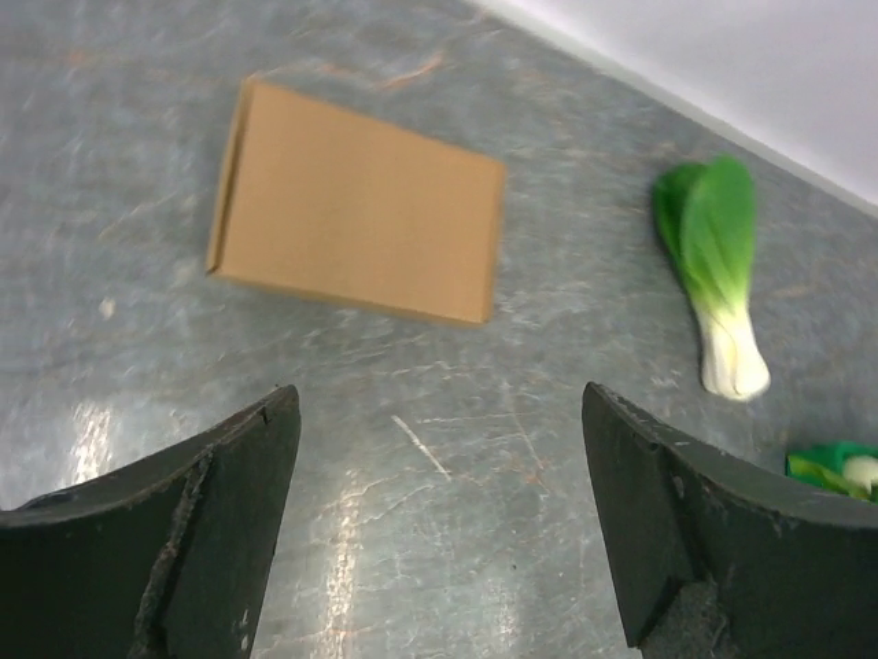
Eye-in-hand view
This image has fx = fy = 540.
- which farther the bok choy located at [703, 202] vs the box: the bok choy
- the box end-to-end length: 203 millimetres
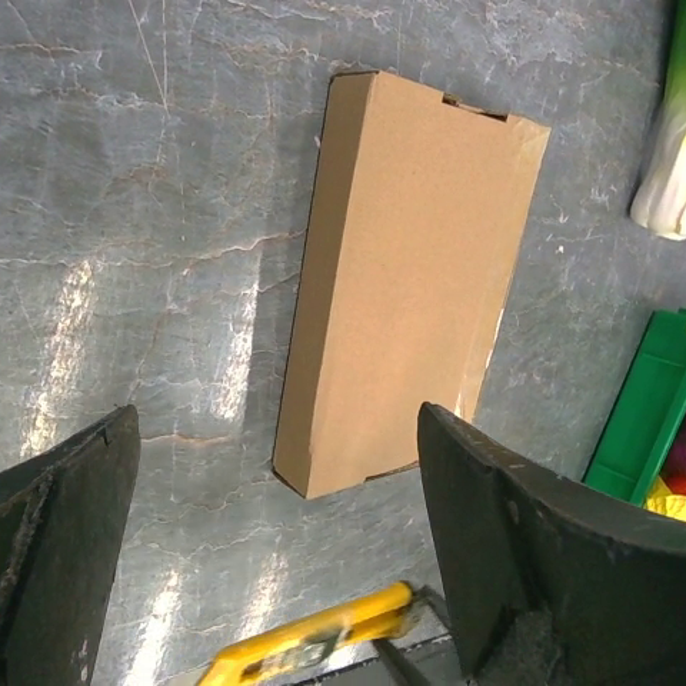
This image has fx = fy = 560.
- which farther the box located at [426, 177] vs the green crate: the green crate
